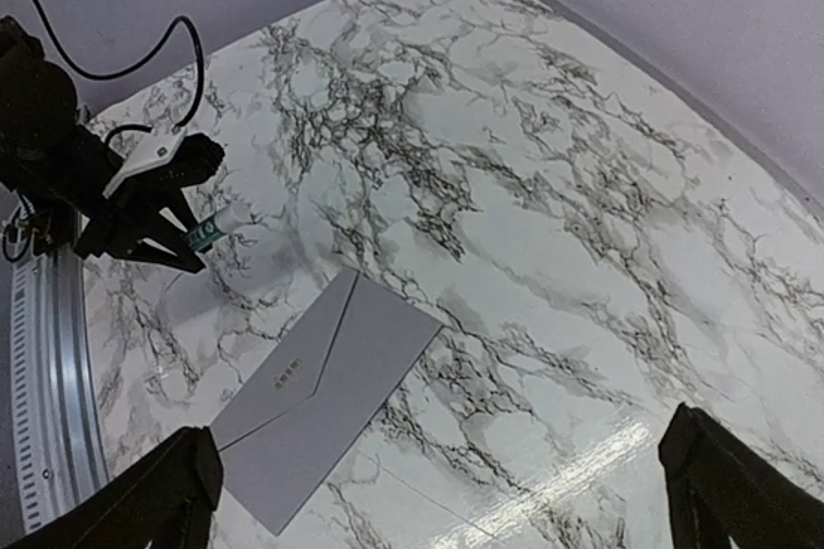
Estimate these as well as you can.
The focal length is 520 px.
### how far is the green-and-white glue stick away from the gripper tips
~14.1 inches

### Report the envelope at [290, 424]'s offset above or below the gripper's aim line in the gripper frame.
9.4 inches down

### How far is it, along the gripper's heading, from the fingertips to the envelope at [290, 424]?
~7.9 inches

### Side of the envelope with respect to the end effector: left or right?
left

